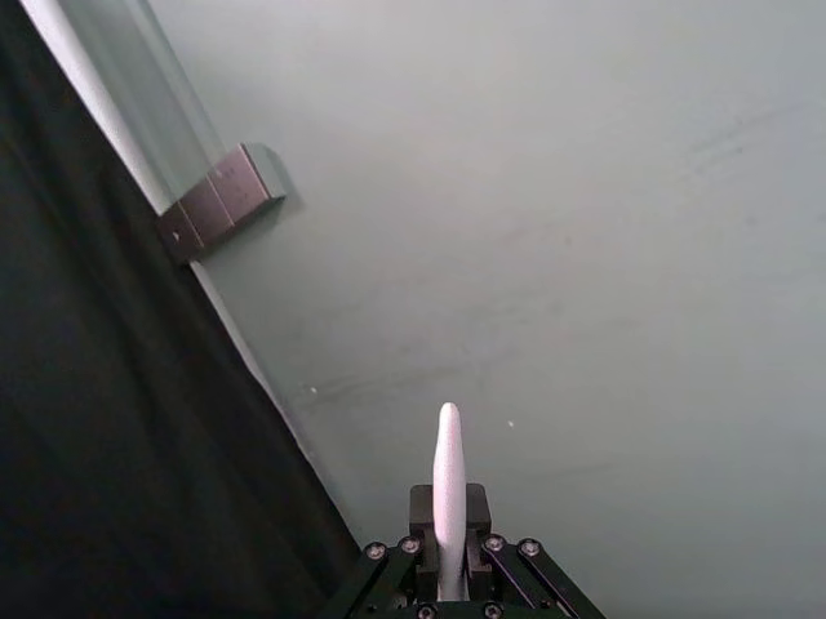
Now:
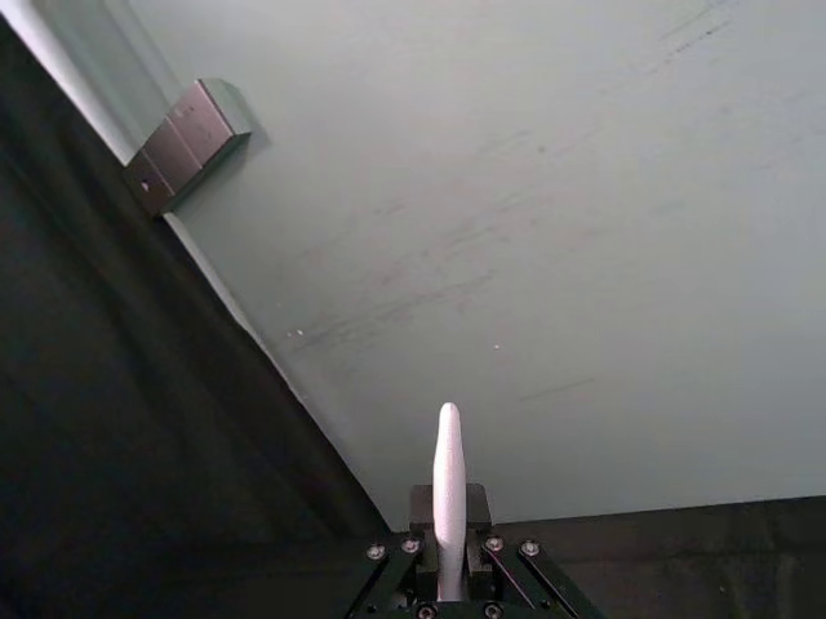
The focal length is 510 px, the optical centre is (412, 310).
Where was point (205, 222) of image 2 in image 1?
[231, 274]
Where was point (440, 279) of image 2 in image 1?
[459, 352]
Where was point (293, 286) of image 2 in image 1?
[311, 345]
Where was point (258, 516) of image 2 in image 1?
[253, 575]
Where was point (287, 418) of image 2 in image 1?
[292, 475]
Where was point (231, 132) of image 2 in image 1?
[267, 194]
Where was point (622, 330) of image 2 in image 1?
[639, 420]
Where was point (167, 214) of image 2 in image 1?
[193, 264]
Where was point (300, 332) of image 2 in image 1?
[313, 389]
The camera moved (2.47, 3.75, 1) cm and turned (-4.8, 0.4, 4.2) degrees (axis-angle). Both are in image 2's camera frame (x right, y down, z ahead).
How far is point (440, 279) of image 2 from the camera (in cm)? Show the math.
Match in image 1: (459, 352)
Lens distortion: small
With the camera's turn undone = (459, 352) rotated by (4.8, -0.4, -4.2) degrees = (457, 306)
Parallax in y = 306 - 279 = 27 px
Pixels from centre = 306 - 310 = -4 px
Depth = (focal length * move down - pixels from centre * move ahead) / parallax = (510 * 3.75 - (-4) * 1) / 27 = (1912.5 - (-4)) / 27 = 1916.5 / 27 = 71.0 cm
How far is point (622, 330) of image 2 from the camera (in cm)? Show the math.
Match in image 1: (639, 420)
Lens distortion: small
With the camera's turn undone = (639, 420) rotated by (4.8, -0.4, -4.2) degrees = (638, 359)
Parallax in y = 359 - 330 = 29 px
Pixels from centre = 359 - 310 = 49 px
Depth = (focal length * move down - pixels from centre * move ahead) / parallax = (510 * 3.75 - 49 * 1) / 29 = (1912.5 - 49) / 29 = 1863.5 / 29 = 64.3 cm
